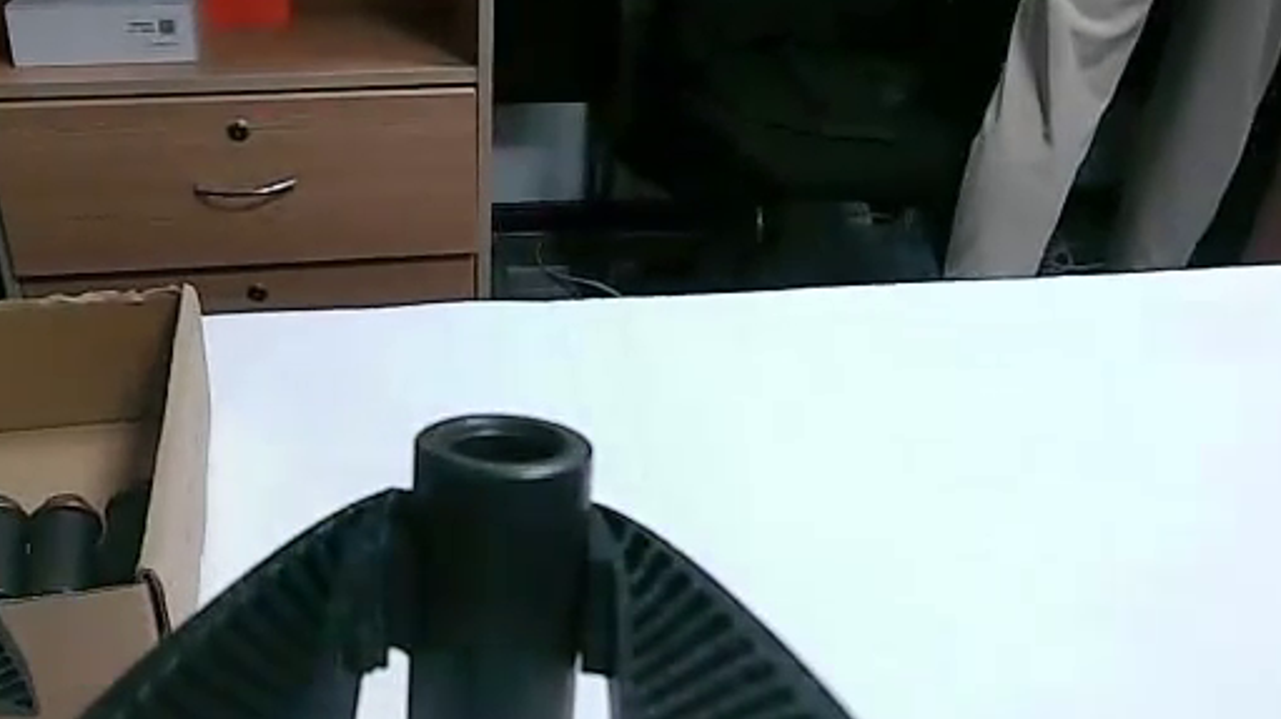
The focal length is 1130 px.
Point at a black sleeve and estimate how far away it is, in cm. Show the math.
Position in the image: (497, 627)
Endpoints: (416, 598), (589, 602)
Apparent size = √((589 - 416)² + (602 - 598)²) = 173 px
True size ≈ 2.0 cm
Distance = focal length · true size / apparent size = 1130 · 2.0 / 173 = 13.1 cm
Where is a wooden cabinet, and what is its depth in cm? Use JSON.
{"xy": [226, 139], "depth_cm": 96.4}
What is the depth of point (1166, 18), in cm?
126.7
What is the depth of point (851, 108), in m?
1.295
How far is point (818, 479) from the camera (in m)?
0.346
